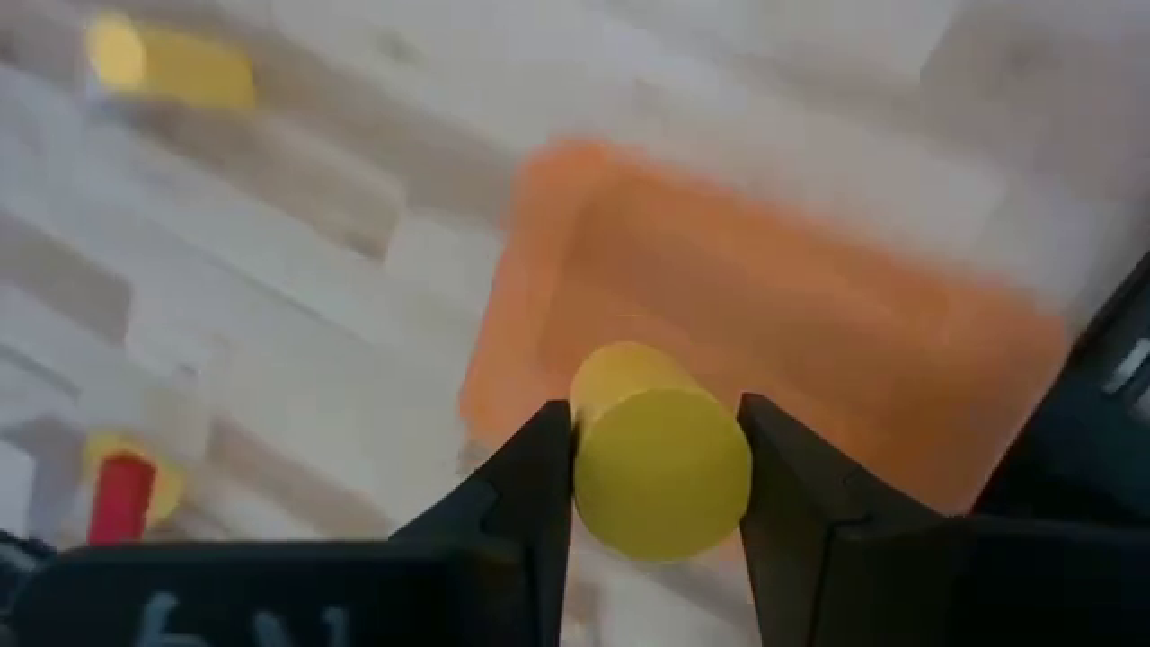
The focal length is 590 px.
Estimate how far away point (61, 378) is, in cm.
36.3
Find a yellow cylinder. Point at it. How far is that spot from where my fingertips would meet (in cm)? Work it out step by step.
Where the fingertips would meet: at (638, 426), depth ≈ 10.9 cm
Yellow cylinder: at (656, 462), depth ≈ 9.1 cm
Forward = object depth − fingertip depth = 9.1 − 10.9 = -1.8 cm
Right of the fingertips ≈ 0.1 cm
Down from the fingertips ≈ 0.3 cm
Distance = √(forward² + right² + down²) = √((-1.8)² + 0.1² + 0.3²) = 1.8 cm
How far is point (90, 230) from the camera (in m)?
0.331
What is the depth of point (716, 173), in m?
0.256
